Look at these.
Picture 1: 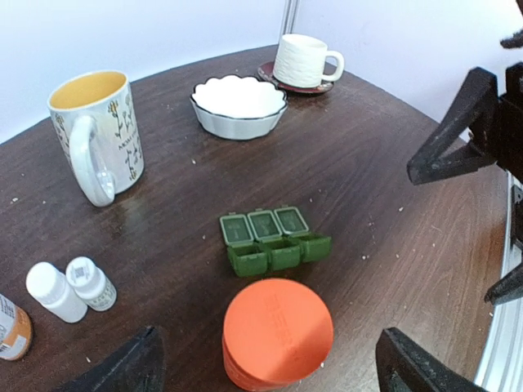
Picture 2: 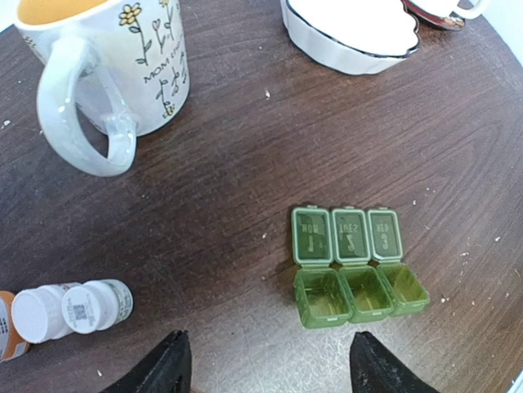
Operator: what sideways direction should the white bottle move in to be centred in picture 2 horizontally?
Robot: Right
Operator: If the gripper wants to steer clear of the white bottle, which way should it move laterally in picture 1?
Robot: Right
